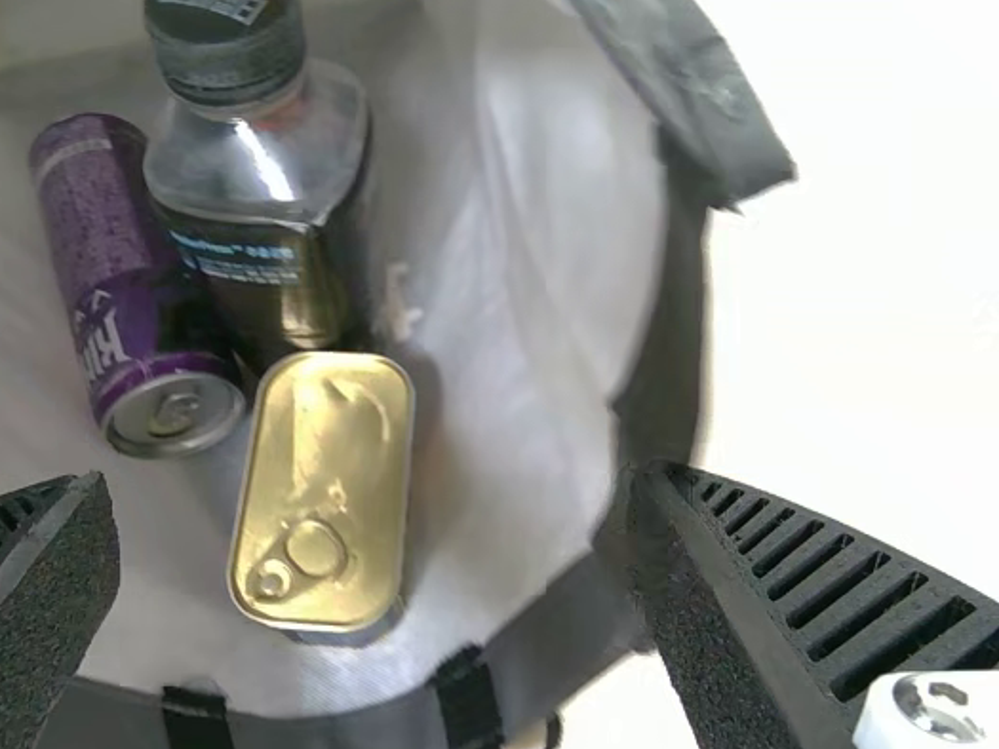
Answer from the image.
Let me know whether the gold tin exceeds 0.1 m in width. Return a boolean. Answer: False
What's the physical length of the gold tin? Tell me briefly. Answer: Around 0.096 m long.
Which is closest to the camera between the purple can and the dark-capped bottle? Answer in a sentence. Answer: I'd say the dark-capped bottle.
